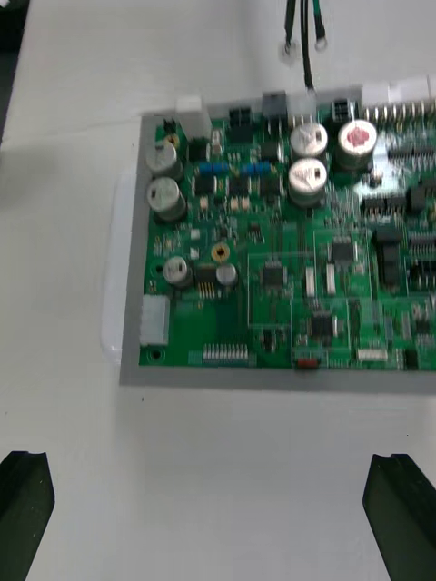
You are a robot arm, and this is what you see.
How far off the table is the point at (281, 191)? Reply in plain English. Its height is 147 millimetres.
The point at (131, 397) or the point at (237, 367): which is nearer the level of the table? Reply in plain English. It's the point at (131, 397).
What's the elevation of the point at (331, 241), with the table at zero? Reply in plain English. Its height is 146 millimetres.
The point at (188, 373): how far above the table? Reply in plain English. It's 143 millimetres up.
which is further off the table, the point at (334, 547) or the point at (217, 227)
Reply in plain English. The point at (217, 227) is higher.
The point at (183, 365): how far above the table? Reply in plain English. It's 143 millimetres up.
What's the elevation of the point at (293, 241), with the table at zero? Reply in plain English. Its height is 145 millimetres.
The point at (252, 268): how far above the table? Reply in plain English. Its height is 145 millimetres.
